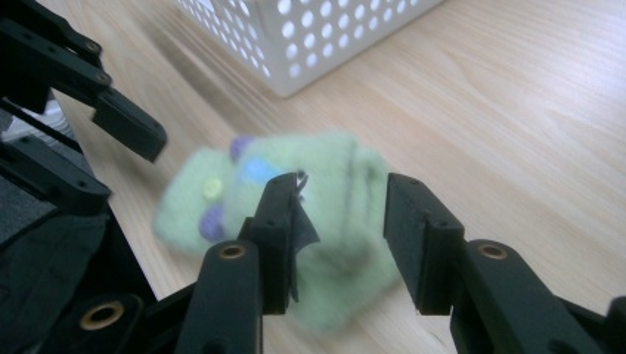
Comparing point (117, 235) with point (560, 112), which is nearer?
point (560, 112)

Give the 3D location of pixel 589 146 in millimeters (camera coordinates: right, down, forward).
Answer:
(166, -18, 191)

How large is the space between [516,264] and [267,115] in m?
0.20

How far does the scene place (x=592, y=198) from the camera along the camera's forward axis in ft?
0.57

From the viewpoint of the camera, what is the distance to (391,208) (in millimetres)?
96

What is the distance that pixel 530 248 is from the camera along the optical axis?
16.3cm

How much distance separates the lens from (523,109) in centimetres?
21.1

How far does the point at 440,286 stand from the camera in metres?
0.07

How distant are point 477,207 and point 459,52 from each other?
13.4 centimetres

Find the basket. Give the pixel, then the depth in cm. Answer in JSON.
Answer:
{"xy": [310, 37], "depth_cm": 21.0}

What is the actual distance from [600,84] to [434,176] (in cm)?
13.8

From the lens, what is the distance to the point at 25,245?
28.1 centimetres

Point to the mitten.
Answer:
(344, 210)

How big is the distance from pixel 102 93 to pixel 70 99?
134 millimetres

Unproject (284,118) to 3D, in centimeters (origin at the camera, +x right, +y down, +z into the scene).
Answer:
(-2.0, -4.2, 23.0)

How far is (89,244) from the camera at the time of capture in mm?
270

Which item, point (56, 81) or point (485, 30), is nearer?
point (56, 81)

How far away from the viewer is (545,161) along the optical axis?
0.619 feet
